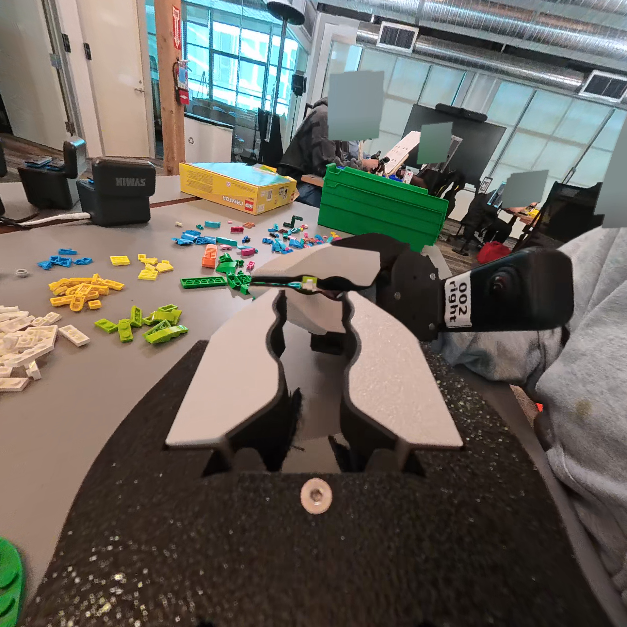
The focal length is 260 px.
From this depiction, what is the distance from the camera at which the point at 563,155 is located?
4990 mm

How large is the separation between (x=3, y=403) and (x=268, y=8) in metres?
4.064

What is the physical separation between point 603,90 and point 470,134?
6.326 feet

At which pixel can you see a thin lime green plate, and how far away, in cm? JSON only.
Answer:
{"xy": [309, 280], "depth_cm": 15.5}

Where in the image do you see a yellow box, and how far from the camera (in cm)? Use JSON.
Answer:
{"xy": [237, 186], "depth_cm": 56.4}

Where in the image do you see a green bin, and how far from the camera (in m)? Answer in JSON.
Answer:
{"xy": [380, 203], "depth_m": 0.595}

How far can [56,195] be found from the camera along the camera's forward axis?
0.365 m

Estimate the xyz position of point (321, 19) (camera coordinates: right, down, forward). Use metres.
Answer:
(0.143, -5.468, 4.897)

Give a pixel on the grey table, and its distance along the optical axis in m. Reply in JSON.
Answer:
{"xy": [102, 407], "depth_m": 0.163}

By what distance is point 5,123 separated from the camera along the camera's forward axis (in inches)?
135.74

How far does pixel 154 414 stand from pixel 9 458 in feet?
0.446

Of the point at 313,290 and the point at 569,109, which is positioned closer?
the point at 313,290

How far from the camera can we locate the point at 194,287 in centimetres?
29.4

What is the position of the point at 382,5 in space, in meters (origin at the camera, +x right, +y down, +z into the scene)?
(1.013, -4.514, 3.858)

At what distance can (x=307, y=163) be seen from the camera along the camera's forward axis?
76.80 inches

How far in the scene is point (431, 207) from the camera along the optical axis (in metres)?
0.582

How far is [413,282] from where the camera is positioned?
20.0 centimetres

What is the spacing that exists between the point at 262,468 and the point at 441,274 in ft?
1.943

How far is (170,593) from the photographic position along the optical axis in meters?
0.038

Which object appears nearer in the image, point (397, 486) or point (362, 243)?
point (397, 486)

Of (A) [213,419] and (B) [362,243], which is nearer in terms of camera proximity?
(A) [213,419]
